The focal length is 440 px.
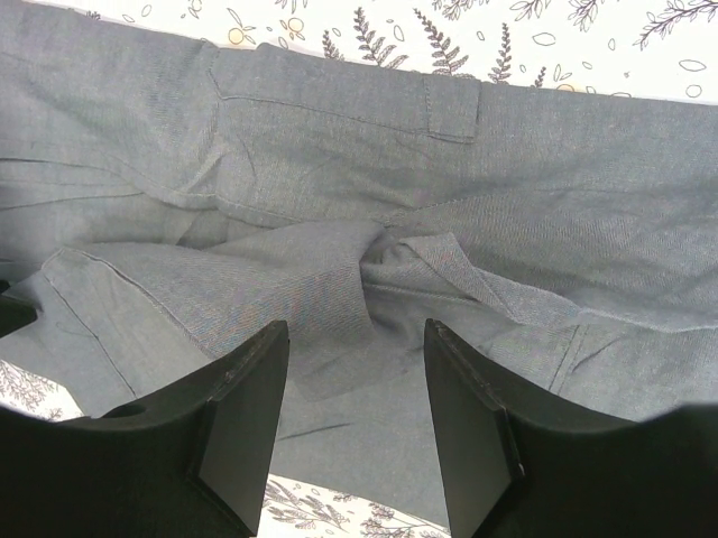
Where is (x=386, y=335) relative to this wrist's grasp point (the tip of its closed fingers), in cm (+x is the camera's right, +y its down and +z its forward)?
(1.3, 0.8, 4.7)

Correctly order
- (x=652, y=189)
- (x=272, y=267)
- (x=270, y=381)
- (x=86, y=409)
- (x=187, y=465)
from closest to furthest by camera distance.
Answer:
(x=187, y=465)
(x=270, y=381)
(x=272, y=267)
(x=652, y=189)
(x=86, y=409)

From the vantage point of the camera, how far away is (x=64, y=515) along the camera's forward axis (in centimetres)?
4.3

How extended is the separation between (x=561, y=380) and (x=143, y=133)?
26.6cm

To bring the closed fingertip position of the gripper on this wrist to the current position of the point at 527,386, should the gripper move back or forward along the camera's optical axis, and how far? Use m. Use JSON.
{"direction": "back", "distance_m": 0.059}

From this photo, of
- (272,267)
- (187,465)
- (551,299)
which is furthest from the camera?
(272,267)

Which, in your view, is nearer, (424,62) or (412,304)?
(412,304)

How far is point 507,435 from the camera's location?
0.214 ft

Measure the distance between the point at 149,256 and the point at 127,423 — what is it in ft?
0.524

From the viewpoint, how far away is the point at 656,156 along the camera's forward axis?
8.15 inches

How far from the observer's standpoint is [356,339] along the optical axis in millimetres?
178

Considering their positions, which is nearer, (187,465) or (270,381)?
(187,465)

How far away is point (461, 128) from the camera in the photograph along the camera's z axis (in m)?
0.218

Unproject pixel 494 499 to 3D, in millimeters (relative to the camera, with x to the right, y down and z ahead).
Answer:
(22, 37, 72)

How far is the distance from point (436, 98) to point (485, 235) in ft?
0.241

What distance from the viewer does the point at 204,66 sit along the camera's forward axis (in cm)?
22.9

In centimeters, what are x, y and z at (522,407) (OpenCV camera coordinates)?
(2.9, 2.3, 7.7)

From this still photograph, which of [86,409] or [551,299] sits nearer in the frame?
[551,299]

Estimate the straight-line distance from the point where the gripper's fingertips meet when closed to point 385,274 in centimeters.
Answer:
3.5

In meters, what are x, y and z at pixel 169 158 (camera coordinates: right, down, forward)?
(-0.099, -0.060, 0.228)

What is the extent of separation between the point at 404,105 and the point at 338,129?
0.035m

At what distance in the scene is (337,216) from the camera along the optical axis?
0.236 metres

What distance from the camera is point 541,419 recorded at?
0.068 metres

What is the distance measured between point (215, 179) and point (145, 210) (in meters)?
0.063

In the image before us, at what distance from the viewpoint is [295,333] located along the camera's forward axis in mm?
170

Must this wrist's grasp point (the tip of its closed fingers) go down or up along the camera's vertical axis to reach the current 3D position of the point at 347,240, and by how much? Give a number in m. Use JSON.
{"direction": "up", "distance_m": 0.034}

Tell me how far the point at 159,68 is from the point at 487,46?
169 mm
